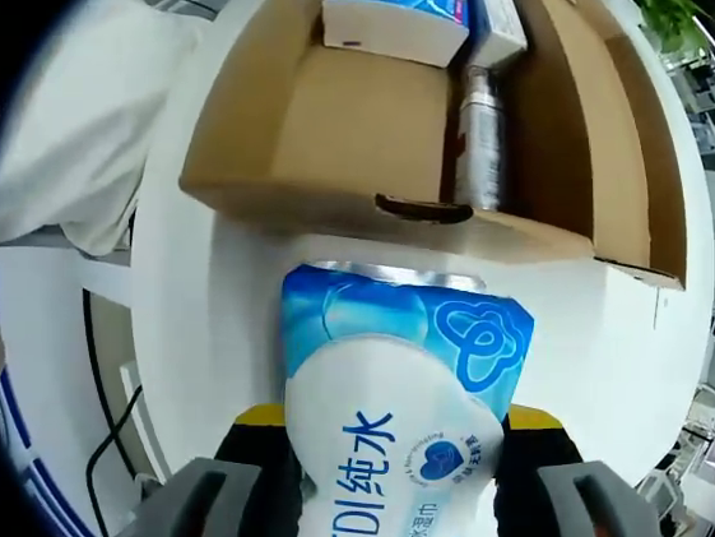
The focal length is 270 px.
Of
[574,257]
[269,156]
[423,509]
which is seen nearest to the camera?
[423,509]

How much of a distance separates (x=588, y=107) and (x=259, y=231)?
0.197 meters

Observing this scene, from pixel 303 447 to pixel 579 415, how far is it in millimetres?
278

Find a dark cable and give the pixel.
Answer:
(102, 447)

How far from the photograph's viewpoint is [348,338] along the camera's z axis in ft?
0.238

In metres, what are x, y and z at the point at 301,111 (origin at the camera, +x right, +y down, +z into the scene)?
(-0.040, -0.105, 0.155)

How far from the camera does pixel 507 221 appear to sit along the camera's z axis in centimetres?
7.1

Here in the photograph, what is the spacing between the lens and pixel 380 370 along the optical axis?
68 mm

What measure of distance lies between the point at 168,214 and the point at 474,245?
0.197 m

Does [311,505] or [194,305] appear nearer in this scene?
[311,505]

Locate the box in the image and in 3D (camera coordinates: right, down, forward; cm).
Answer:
(344, 140), at (-1.0, -8.1, 15.7)

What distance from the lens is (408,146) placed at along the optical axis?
6.25 inches

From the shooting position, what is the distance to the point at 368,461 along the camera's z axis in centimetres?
6.4

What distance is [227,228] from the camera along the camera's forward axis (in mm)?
157

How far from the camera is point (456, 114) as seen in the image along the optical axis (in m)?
0.161

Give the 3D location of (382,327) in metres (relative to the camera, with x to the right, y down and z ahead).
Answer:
(0.007, 0.017, 0.074)

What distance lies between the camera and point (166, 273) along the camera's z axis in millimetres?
154

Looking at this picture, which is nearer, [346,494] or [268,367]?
[346,494]

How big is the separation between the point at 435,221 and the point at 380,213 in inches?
0.71
